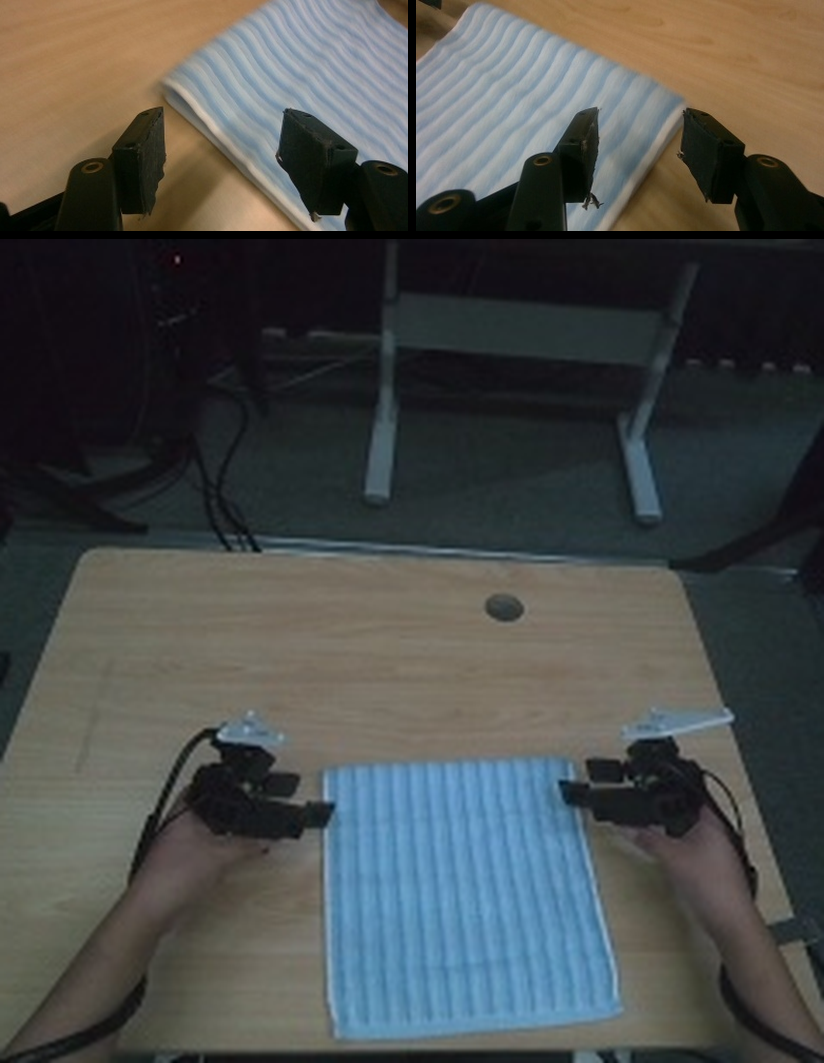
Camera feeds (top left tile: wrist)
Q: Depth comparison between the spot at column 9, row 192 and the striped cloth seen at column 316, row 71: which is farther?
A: The striped cloth seen at column 316, row 71, by depth.
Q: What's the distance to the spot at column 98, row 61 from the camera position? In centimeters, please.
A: Maybe 14.3 centimeters.
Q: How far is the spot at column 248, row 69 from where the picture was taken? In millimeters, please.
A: Estimated at 168 millimeters.
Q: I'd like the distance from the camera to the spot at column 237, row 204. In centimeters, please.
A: Close to 12.8 centimeters.
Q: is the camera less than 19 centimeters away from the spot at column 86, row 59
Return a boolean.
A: True
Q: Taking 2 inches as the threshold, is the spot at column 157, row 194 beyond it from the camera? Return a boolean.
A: True
